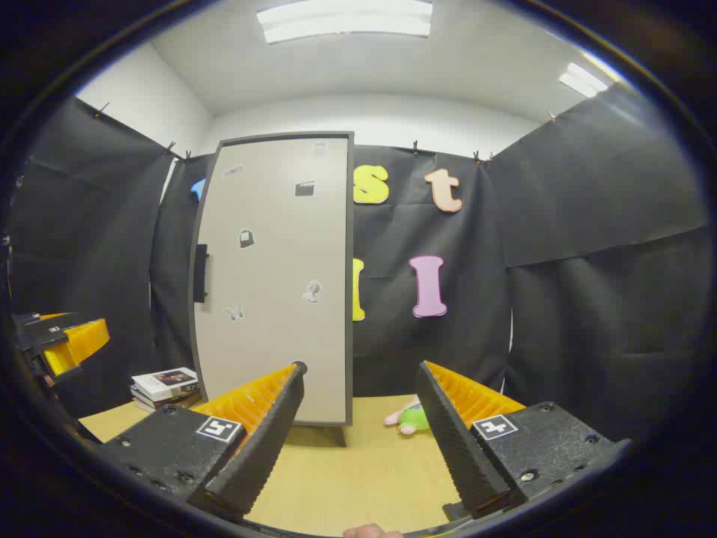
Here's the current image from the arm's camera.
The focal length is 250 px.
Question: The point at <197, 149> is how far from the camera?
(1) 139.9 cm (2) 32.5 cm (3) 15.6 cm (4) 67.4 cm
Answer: (1)

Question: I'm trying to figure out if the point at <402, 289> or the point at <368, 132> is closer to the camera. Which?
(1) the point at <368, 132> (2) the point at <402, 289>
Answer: (2)

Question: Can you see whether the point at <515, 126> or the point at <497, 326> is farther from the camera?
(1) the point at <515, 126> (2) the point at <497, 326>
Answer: (1)

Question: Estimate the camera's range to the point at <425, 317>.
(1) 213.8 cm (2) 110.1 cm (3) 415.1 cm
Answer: (2)

